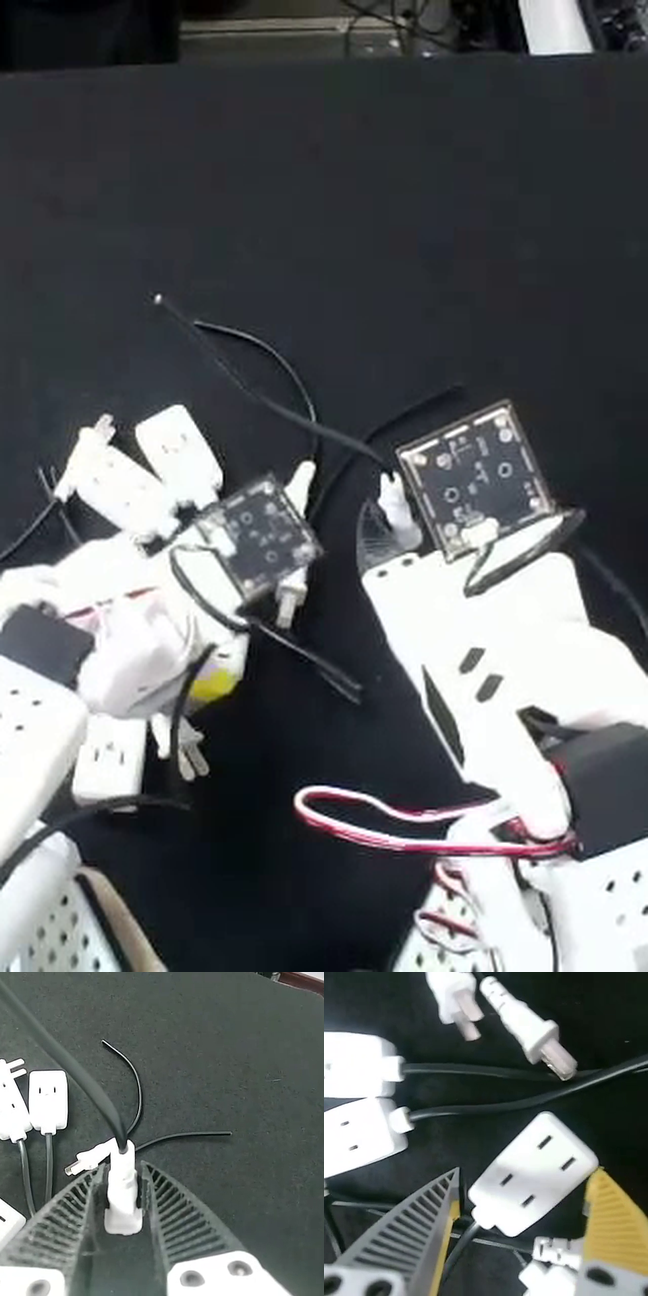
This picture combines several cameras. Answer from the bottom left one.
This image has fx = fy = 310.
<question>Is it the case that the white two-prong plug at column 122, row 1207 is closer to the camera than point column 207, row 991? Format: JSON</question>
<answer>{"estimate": true}</answer>
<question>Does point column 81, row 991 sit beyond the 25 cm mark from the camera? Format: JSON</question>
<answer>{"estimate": true}</answer>
